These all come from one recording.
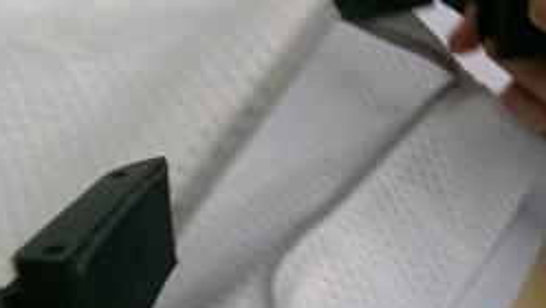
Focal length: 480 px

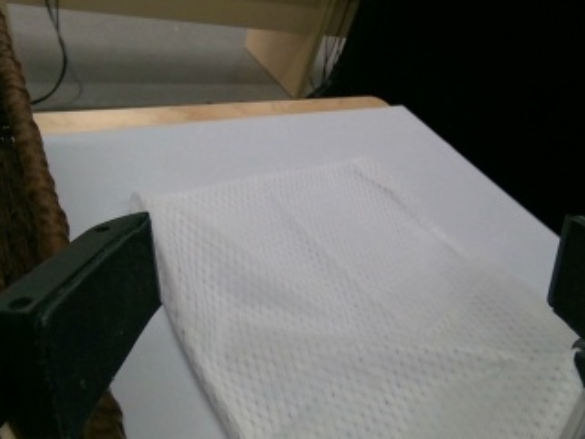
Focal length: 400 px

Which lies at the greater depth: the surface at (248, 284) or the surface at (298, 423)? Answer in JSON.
{"value": "surface at (248, 284)"}
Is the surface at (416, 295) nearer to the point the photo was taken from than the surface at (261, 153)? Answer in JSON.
{"value": true}
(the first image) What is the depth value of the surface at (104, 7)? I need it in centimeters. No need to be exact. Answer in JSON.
{"value_cm": 28}
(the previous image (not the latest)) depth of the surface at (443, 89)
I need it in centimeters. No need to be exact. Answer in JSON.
{"value_cm": 31}
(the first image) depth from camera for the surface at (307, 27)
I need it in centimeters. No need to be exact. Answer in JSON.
{"value_cm": 20}
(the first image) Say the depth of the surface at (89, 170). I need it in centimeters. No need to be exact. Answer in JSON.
{"value_cm": 20}
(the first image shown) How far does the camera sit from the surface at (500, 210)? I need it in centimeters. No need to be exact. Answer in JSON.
{"value_cm": 26}
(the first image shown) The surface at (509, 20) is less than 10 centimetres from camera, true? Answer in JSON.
{"value": false}
